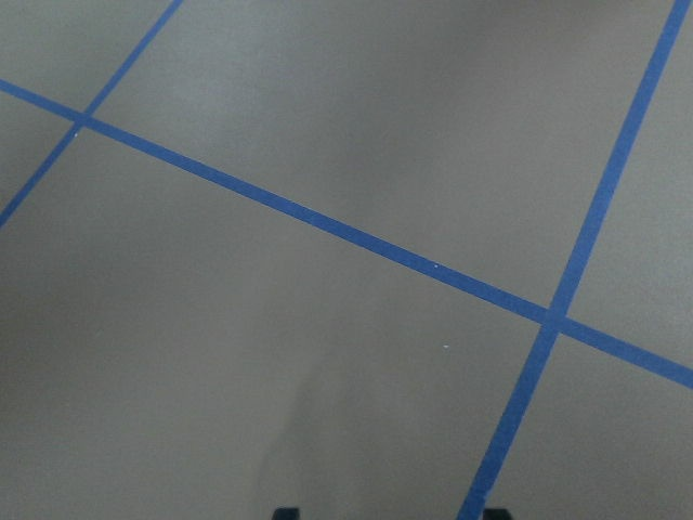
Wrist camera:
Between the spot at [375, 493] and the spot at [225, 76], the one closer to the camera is the spot at [375, 493].
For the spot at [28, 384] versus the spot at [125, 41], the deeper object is the spot at [125, 41].
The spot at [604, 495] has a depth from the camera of 25.0 cm.
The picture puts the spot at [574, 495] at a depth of 25.2 cm.
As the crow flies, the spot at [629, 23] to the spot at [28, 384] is 49.0 cm.
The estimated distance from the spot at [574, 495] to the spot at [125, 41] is 49.1 cm.
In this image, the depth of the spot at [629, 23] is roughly 35.8 cm.
